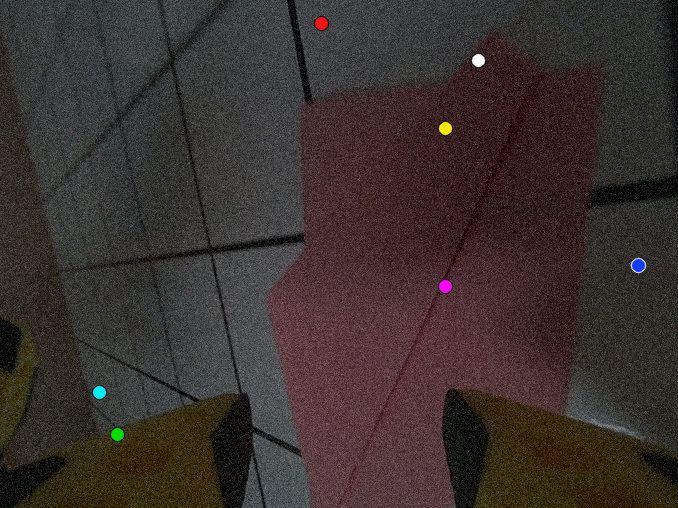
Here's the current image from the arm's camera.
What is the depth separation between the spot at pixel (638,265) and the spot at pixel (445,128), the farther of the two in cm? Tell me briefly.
Depth difference is 2.5 cm.
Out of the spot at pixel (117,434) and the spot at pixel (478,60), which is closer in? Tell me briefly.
the spot at pixel (117,434)
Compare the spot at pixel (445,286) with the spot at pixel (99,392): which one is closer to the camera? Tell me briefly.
I'd say the spot at pixel (445,286).
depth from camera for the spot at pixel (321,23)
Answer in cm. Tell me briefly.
Its depth is about 13.3 cm.
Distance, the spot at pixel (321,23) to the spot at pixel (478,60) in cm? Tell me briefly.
About 5.9 cm.
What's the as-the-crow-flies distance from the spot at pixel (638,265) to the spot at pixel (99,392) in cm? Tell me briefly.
Somewhere around 63.2 cm.
